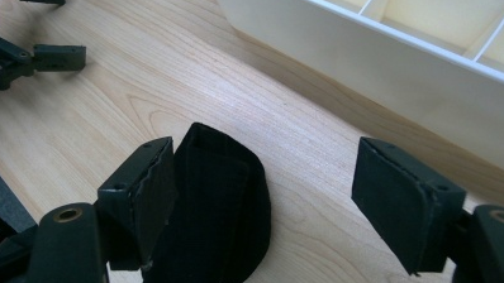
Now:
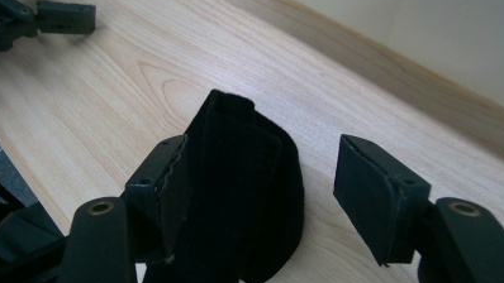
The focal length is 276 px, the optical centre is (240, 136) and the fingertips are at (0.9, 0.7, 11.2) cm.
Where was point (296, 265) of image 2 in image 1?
[267, 268]
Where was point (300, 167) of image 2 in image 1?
[267, 184]
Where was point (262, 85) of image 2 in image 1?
[235, 114]
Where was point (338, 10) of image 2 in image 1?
[295, 51]
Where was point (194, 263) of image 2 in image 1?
[178, 271]
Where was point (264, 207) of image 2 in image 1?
[237, 220]
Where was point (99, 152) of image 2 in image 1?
[93, 177]
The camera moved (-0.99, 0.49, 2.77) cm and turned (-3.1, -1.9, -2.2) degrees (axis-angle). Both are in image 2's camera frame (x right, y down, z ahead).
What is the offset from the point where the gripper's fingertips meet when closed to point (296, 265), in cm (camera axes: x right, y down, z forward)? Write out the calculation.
In image 1: (267, 268)
Lens distortion: small
Without the rotation = (267, 268) rotated by (3.1, 1.9, 2.2) degrees = (271, 252)
Disparity in x = 271 - 296 = -25 px
Pixels from centre = 271 - 240 = 31 px
Depth = (focal length * move right - pixels from centre * move ahead) / disparity = (276 * (-0.99) - 31 * 2.77) / (-25) = (-273.24 - 85.87) / (-25) = -359.11 / (-25) = 14.4 cm
Right of the camera = (x - centre x) * depth / focal length = (296 - 240) * 14.4 / 276 = 2.9 cm
Down from the camera = (y - centre y) * depth / focal length = (265 - 136) * 14.4 / 276 = 6.7 cm
From the fingertips = (right, down, depth) - fingertips = (2.9, 6.7, 14.4) - (0.9, 0.7, 11.2) = (2.0, 6.0, 3.2) cm
Between the fingers? no
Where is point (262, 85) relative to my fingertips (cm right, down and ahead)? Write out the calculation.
In image 1: (235, 114)
Lens distortion: small
Without the rotation = (235, 114) rotated by (3.1, 1.9, 2.2) degrees = (245, 99)
Disparity in x = 245 - 262 = -17 px
Pixels from centre = 245 - 240 = 5 px
Depth = (focal length * move right - pixels from centre * move ahead) / disparity = (276 * (-0.99) - 5 * 2.77) / (-17) = (-273.24 - 13.85) / (-17) = -287.09 / (-17) = 16.9 cm
Right of the camera = (x - centre x) * depth / focal length = (262 - 240) * 16.9 / 276 = 1.3 cm
Down from the camera = (y - centre y) * depth / focal length = (85 - 136) * 16.9 / 276 = -3.1 cm
From the fingertips = (right, down, depth) - fingertips = (1.3, -3.1, 16.9) - (0.9, 0.7, 11.2) = (0.4, -3.8, 5.7) cm
Between the fingers? no
